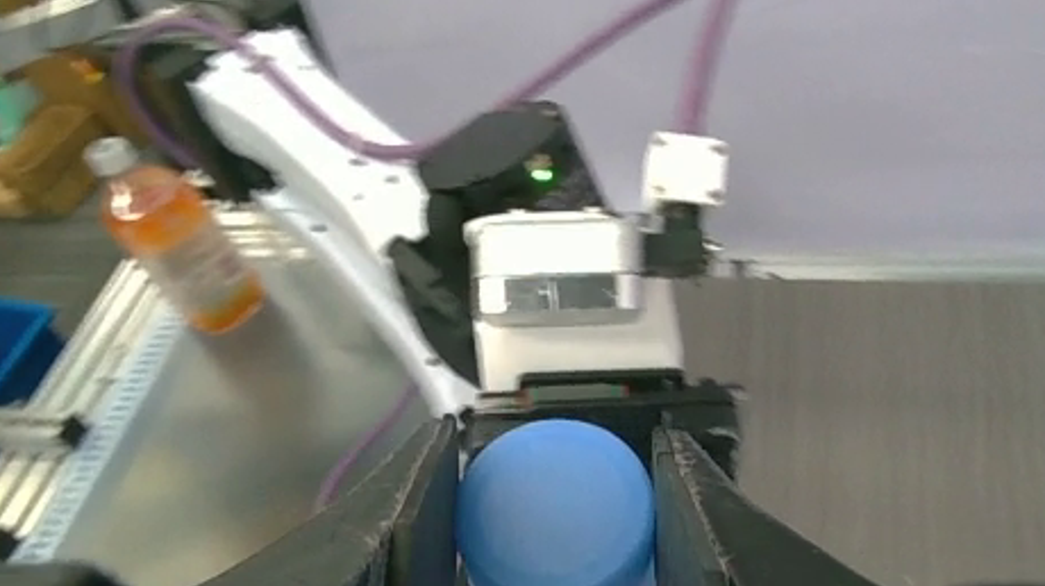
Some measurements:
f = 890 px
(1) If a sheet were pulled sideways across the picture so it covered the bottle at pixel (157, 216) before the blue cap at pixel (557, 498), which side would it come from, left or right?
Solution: Left.
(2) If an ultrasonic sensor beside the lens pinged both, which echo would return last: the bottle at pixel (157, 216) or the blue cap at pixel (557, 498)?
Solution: The bottle.
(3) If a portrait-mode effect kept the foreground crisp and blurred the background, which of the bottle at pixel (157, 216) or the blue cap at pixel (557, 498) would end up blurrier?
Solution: The bottle.
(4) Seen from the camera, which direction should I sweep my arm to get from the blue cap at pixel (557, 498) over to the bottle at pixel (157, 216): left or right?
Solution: Left.
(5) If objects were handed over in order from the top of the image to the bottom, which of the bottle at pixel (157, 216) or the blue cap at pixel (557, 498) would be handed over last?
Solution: The blue cap.
